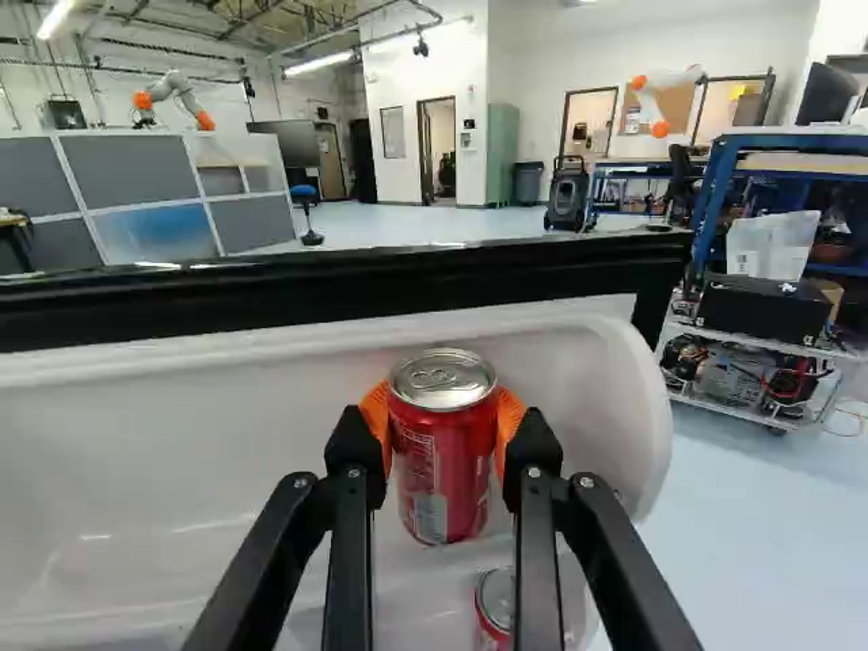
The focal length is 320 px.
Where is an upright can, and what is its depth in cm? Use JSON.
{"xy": [444, 468], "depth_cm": 15.3}
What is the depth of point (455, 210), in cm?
694.0
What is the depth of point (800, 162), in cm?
143.9
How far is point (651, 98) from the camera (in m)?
3.757
